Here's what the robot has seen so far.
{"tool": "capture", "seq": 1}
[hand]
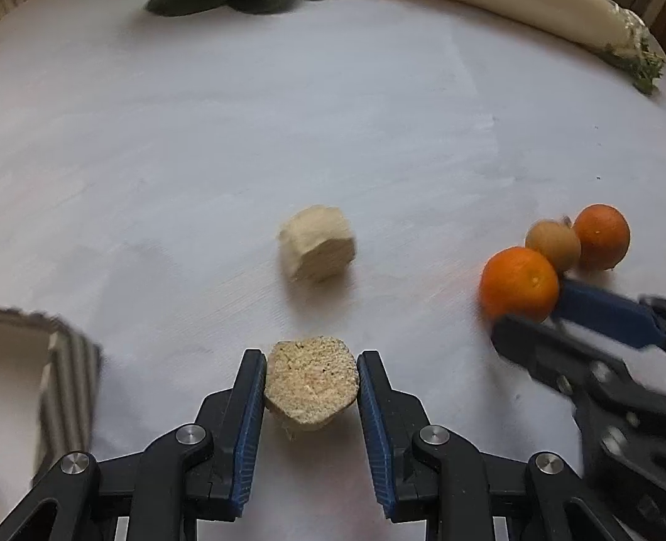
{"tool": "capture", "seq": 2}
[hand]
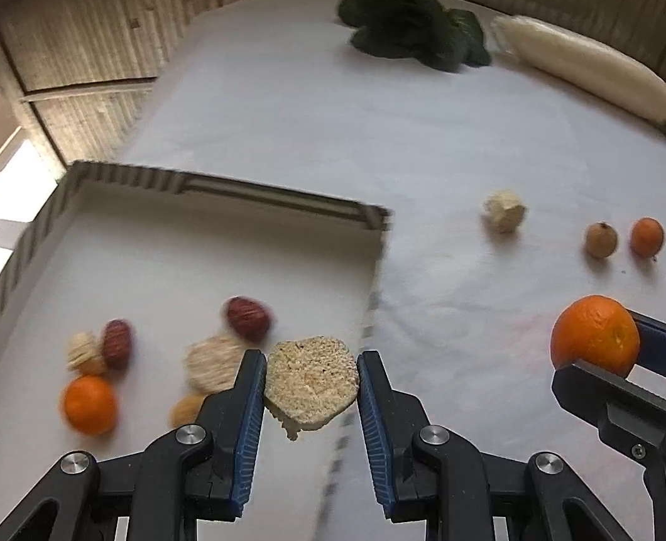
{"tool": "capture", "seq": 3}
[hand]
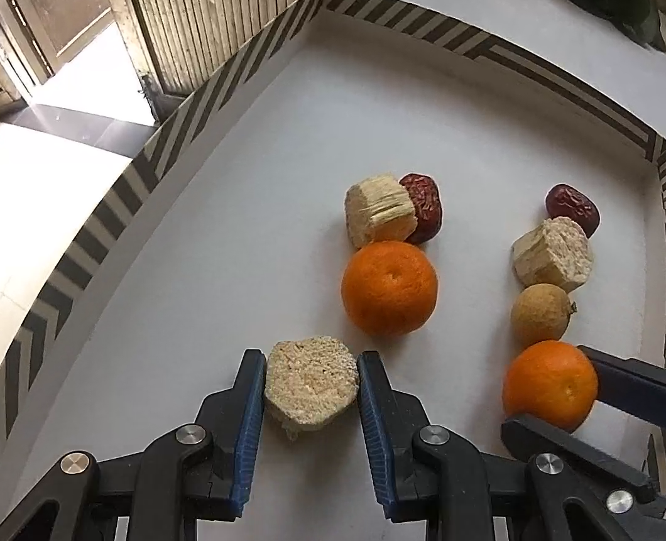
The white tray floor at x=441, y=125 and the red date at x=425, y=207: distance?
0.061 m.
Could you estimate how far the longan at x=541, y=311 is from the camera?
0.120 m.
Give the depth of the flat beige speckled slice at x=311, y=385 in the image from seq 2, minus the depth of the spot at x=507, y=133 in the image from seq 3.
-0.069 m.
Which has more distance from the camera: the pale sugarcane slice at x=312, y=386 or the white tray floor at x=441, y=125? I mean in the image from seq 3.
The white tray floor.
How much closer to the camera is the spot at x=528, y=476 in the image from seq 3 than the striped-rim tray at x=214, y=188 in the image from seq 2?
0.156 m.
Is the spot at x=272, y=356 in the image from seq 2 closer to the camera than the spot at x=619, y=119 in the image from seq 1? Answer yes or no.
Yes.
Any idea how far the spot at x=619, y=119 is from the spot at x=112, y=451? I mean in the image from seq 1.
0.388 m.
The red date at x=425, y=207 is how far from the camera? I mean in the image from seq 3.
0.138 m.
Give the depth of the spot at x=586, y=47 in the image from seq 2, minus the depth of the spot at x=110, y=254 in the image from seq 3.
0.204 m.
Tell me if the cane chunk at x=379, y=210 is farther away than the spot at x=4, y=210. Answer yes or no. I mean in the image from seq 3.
No.
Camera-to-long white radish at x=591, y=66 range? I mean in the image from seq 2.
0.335 m.
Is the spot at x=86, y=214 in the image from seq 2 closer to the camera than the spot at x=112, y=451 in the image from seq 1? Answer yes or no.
No.
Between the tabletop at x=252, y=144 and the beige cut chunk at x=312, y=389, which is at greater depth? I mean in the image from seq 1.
The tabletop.
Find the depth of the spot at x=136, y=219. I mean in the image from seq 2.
0.237 m.
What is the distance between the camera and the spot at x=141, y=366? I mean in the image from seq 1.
0.129 m.
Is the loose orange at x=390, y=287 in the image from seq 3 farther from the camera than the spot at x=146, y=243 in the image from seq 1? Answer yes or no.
No.
